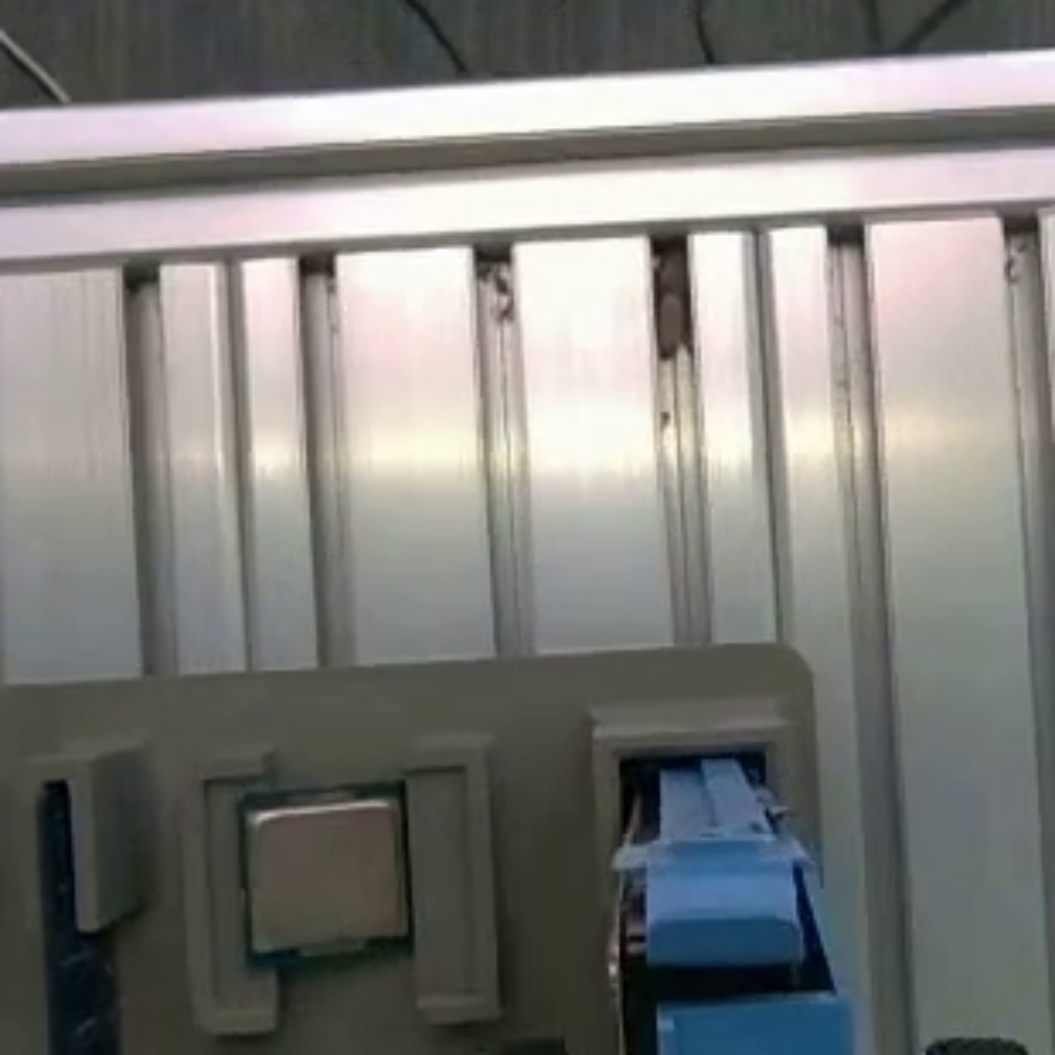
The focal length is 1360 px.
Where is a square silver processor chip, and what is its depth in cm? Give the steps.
Location: (321, 859)
Edge pixels: (246, 881), (402, 872)
Span in the image = sqrt((402 - 246)^2 + (881 - 872)^2) = 156 px
Real span: about 3.2 cm
Distance from the camera = focal length * real span / span in the image = 1360 * 3.2 / 156 = 27.9 cm
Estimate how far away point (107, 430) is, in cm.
30.5
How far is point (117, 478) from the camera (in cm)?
30.5
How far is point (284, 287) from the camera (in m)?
0.306
